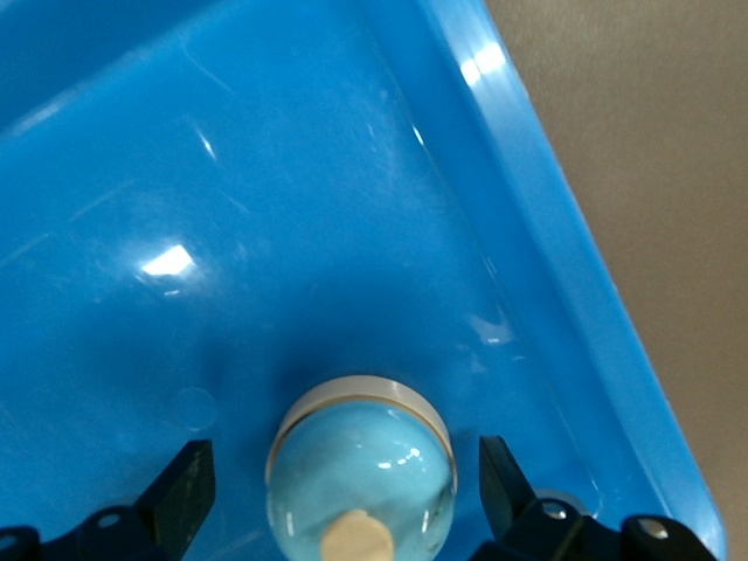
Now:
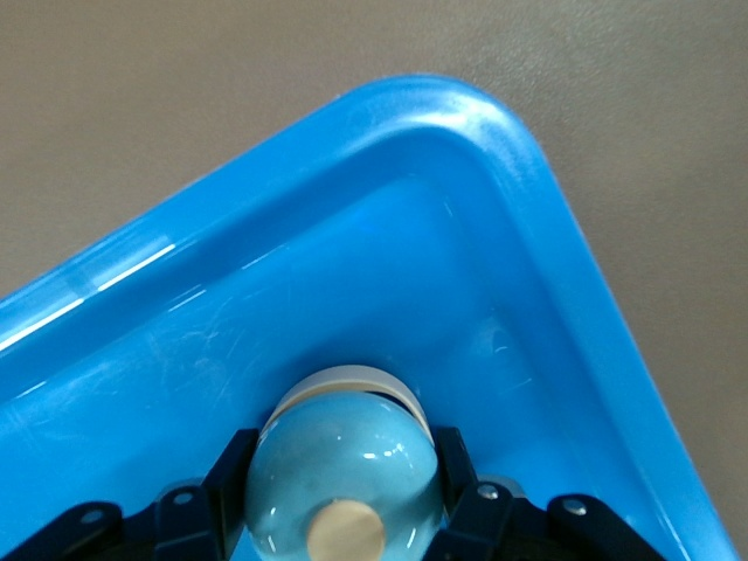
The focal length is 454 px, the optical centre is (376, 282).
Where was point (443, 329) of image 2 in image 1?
[344, 126]
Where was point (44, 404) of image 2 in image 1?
out of view
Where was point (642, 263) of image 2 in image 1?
[553, 59]
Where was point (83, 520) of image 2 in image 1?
on the gripper
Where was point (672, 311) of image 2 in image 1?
[586, 113]
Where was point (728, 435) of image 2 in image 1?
[646, 251]
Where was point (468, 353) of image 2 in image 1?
[371, 153]
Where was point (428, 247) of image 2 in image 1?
[326, 34]
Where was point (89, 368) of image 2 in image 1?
out of view
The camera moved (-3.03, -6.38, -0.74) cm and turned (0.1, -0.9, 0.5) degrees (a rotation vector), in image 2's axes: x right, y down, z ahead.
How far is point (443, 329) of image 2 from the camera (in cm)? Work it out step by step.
Same point in image 1: (344, 126)
Lens distortion: small
Without the rotation = (344, 126) rotated by (-0.1, 0.9, -0.5) degrees = (350, 127)
Parallax in y = 127 - 329 = -202 px
Pixels from centre = 127 - 282 = -155 px
Depth = (focal length * move down - pixels from centre * move ahead) / parallax = (454 * (-6.38) - (-155) * (-0.74)) / (-202) = (-2896.52 - 114.7) / (-202) = -3011.22 / (-202) = 14.9 cm
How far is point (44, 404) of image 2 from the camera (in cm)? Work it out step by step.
Same point in image 1: out of view, so can't triangulate
Depth ≈ 15.7 cm
